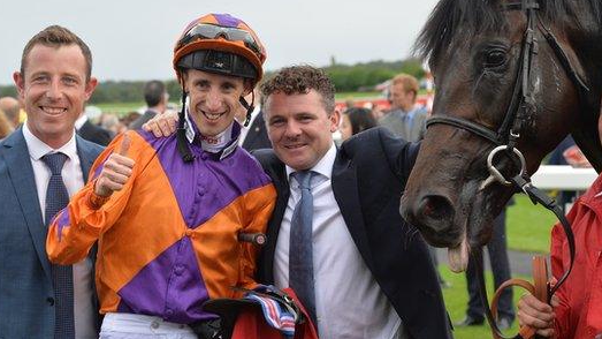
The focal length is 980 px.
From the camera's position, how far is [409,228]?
335 cm

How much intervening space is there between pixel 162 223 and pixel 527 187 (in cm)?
118

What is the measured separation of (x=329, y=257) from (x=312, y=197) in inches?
8.7

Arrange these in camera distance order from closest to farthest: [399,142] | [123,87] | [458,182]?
[458,182]
[399,142]
[123,87]

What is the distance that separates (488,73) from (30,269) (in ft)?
5.38

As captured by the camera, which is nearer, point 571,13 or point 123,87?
point 571,13

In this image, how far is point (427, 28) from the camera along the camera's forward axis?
3.27 meters

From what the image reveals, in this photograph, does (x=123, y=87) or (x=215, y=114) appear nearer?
(x=215, y=114)

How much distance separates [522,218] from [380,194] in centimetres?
1466

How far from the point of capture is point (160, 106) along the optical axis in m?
10.8

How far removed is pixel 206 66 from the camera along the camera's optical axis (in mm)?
3311

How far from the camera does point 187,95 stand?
3.44 metres

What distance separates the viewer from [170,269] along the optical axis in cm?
321

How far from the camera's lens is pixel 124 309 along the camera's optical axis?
3.21m

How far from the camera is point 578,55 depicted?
3258 millimetres

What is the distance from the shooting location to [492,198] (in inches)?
121

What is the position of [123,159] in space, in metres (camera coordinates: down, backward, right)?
(-0.03, -3.07, -0.55)

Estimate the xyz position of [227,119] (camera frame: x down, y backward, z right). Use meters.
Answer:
(-0.17, -3.37, -0.25)

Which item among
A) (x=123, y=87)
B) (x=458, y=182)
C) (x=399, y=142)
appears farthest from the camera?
(x=123, y=87)

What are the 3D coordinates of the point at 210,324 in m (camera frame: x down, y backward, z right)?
(0.51, -3.23, -0.30)

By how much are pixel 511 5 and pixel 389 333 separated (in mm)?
1186

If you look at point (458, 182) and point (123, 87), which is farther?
point (123, 87)

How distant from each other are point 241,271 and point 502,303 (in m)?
5.11
